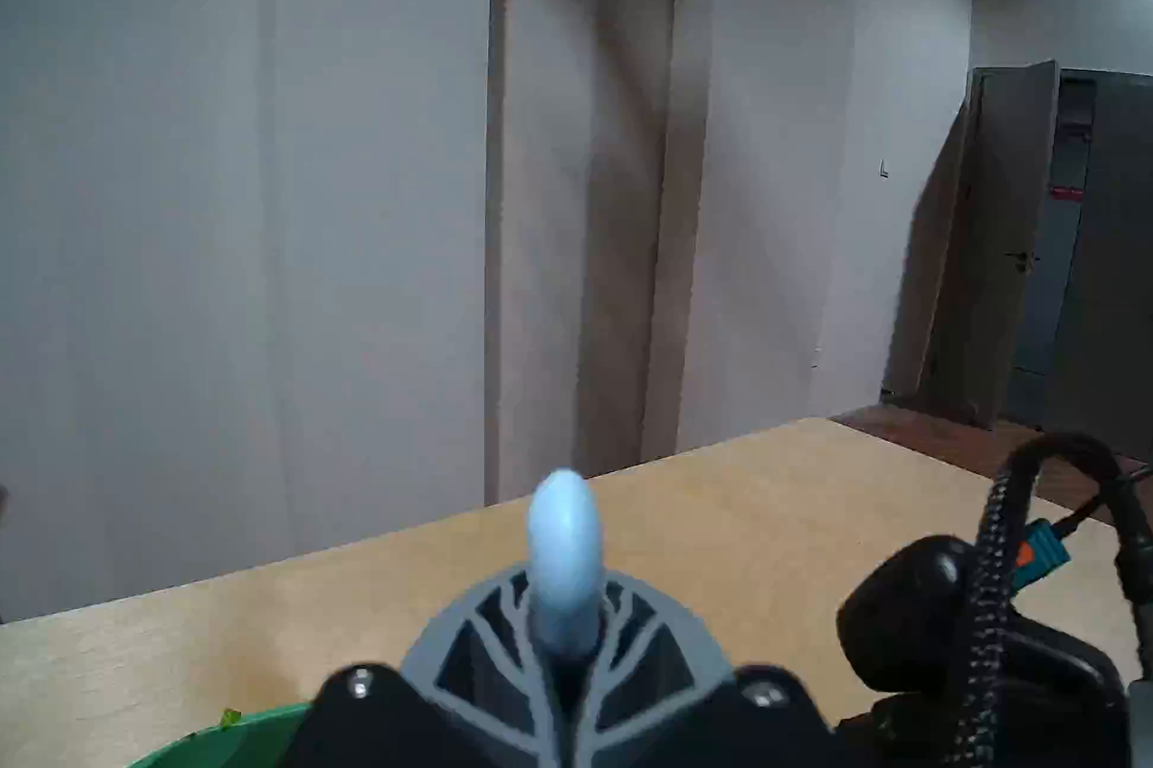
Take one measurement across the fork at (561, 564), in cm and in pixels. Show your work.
Actual size ≈ 1.3 cm
Edge pixels: (528, 566), (603, 563)
Size in pixels = sqrt((603 - 528)^2 + (566 - 563)^2) = 75 px
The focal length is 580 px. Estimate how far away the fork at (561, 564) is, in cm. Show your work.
Depth = focal length * actual size / size in pixels = 580 * 1.3 / 75 = 10.1 cm
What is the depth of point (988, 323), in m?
3.39
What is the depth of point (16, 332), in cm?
105.6
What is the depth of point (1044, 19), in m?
2.85
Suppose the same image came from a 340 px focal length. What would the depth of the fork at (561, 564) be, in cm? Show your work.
Depth = focal length * actual size / size in pixels = 340 * 1.3 / 75 = 5.9 cm
